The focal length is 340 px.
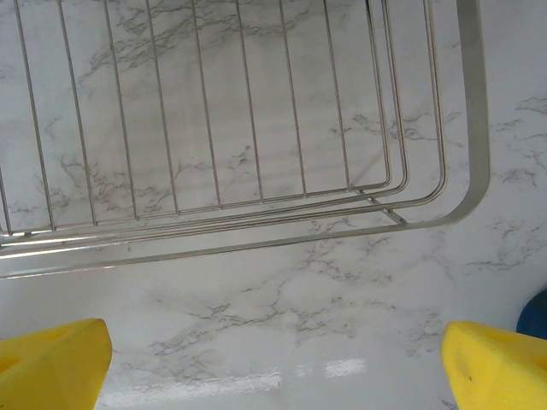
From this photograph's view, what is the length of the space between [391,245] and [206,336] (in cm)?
16.1

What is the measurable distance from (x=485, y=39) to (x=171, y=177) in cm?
25.7

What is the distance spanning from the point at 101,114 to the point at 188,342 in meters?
0.190

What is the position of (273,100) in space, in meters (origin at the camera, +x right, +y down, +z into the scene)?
(0.000, -0.081, 0.254)

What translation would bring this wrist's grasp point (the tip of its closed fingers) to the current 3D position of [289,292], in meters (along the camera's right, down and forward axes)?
(0.012, 0.030, 0.168)

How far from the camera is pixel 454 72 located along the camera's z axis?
250 millimetres

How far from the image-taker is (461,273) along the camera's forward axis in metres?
0.257

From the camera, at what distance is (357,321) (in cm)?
26.1

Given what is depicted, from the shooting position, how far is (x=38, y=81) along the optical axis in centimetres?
25.7

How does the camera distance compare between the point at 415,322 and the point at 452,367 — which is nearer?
the point at 452,367

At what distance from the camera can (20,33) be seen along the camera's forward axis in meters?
0.255

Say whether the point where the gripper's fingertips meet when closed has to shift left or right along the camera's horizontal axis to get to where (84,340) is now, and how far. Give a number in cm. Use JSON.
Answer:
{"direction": "left", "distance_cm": 4.8}

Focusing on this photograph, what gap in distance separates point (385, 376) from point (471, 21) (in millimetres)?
244

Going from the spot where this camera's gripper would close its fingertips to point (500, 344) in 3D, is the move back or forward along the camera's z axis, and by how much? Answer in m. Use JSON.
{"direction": "back", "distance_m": 0.019}

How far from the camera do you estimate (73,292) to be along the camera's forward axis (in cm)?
26.5

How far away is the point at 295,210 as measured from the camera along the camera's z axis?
0.840ft

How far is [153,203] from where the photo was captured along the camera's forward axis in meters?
0.260

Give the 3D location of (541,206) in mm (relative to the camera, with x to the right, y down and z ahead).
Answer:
(204, -1, 253)

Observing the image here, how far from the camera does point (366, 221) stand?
258mm

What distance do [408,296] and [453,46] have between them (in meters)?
0.192

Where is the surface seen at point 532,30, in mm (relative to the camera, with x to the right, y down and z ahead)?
(191, -131, 247)

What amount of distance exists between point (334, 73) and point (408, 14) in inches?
2.78

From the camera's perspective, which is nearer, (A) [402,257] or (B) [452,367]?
(B) [452,367]

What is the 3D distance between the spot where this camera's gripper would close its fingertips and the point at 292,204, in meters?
0.170
